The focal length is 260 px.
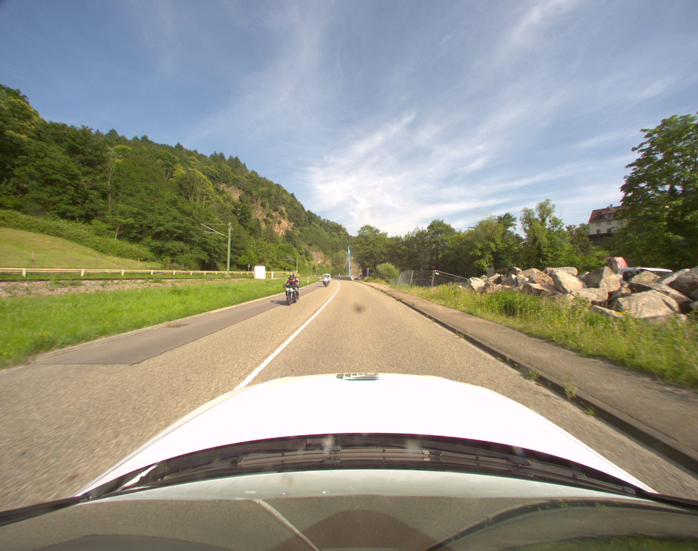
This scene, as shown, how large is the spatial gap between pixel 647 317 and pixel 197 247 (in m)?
54.6

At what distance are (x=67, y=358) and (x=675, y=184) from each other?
3546 centimetres

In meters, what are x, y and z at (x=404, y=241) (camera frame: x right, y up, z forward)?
(12.62, 7.98, 64.89)

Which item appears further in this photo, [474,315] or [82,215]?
[82,215]

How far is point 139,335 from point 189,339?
172 cm

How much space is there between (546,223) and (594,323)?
3543 cm

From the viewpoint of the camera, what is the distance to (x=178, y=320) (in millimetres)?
8819

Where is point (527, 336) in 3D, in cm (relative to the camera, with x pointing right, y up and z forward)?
(391, -138, 587)

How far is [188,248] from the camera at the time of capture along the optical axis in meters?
45.7

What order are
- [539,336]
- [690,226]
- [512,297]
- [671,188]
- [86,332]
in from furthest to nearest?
[671,188]
[690,226]
[512,297]
[86,332]
[539,336]

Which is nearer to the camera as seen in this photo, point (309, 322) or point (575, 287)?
point (309, 322)

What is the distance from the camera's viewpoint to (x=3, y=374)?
3.28m

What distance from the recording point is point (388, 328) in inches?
290

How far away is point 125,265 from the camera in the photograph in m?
37.2

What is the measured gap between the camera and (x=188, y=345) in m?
5.81

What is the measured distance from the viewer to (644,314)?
6363 mm

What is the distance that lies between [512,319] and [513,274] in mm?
8820

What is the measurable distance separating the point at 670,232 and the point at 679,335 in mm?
22468

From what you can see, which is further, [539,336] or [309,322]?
[309,322]

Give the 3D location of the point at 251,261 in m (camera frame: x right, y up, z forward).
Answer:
(-27.11, 3.37, 69.16)

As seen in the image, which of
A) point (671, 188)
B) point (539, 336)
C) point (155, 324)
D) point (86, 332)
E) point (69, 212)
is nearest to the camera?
point (539, 336)

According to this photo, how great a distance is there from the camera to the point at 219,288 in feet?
56.8

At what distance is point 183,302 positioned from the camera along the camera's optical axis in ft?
37.8
